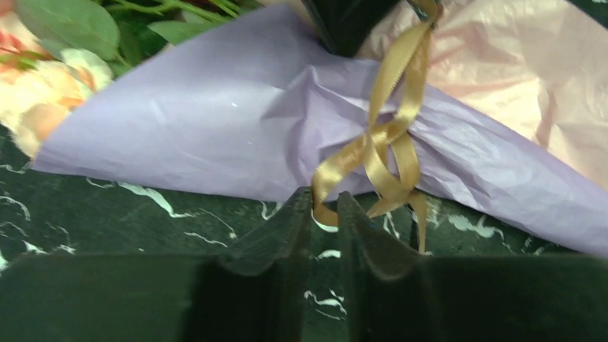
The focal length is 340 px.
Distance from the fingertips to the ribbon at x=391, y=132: 42 millimetres.
